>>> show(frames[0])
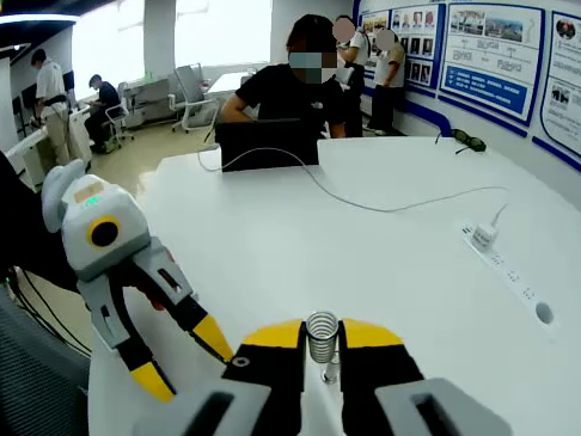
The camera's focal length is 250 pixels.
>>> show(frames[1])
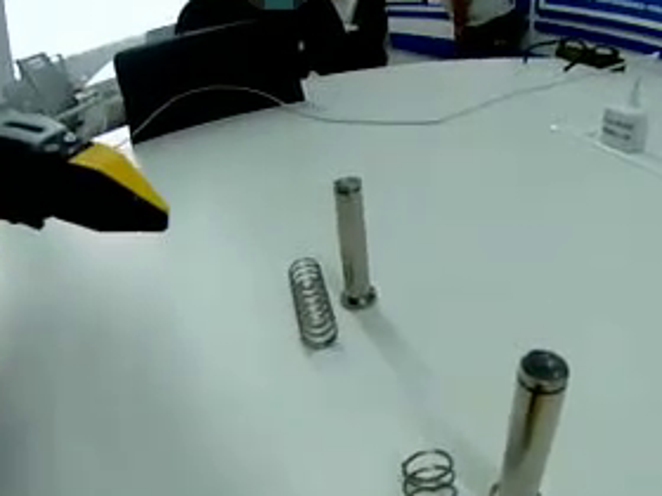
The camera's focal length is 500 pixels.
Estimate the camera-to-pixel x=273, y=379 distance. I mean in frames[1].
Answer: ~7.4 inches
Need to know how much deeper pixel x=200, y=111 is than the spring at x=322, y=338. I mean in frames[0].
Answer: ~78.0 inches
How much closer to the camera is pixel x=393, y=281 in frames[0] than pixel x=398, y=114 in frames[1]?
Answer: 8.9 inches
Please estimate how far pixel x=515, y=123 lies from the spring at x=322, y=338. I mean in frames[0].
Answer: ~92.4 inches
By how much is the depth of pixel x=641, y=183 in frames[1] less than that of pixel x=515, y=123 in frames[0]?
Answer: 39.9 inches
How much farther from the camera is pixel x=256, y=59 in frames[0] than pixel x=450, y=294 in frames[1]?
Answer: 139.5 inches
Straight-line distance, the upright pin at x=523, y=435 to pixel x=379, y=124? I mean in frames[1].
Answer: ~16.7 inches
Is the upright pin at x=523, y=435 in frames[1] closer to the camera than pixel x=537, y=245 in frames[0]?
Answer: yep
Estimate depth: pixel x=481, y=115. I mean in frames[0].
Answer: ~67.1 inches
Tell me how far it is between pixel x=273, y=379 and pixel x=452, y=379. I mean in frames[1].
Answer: ~2.7 inches
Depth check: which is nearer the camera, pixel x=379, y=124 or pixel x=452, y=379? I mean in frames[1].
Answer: pixel x=452, y=379
